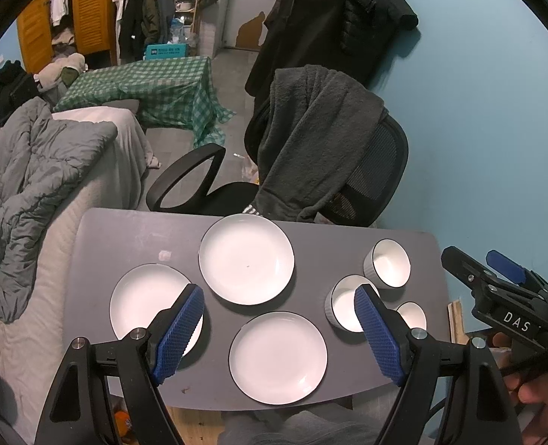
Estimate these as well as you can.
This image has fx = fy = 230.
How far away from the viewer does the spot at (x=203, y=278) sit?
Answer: 395 millimetres.
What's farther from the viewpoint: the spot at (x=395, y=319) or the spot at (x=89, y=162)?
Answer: The spot at (x=89, y=162).
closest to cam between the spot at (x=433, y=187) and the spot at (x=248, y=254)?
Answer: The spot at (x=248, y=254).
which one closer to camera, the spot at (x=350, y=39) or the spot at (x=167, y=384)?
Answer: The spot at (x=167, y=384).
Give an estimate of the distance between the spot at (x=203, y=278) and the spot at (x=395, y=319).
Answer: 367 millimetres.
